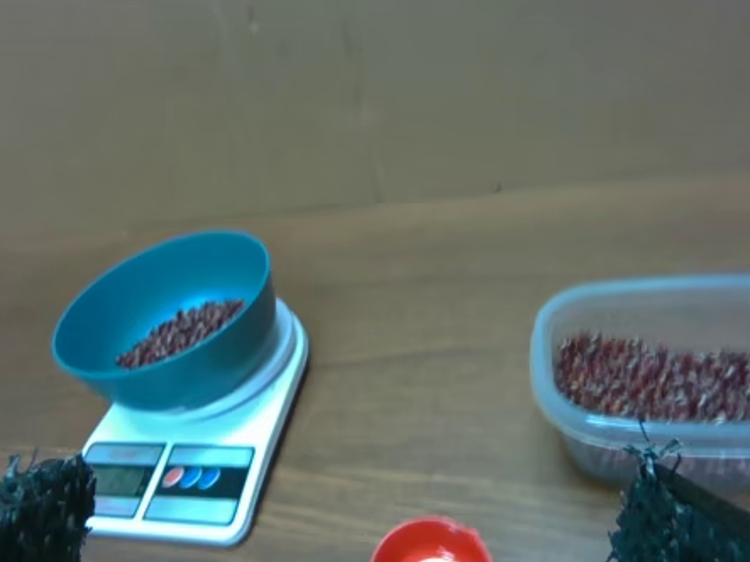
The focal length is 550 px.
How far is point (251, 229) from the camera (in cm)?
70.2
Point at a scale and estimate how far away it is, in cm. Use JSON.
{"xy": [181, 461], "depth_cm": 38.5}
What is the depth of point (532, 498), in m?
0.324
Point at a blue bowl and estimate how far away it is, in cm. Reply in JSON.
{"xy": [207, 266], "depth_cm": 48.3}
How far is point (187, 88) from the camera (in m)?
0.647
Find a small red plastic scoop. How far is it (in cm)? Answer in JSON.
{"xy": [429, 561], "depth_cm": 28.9}
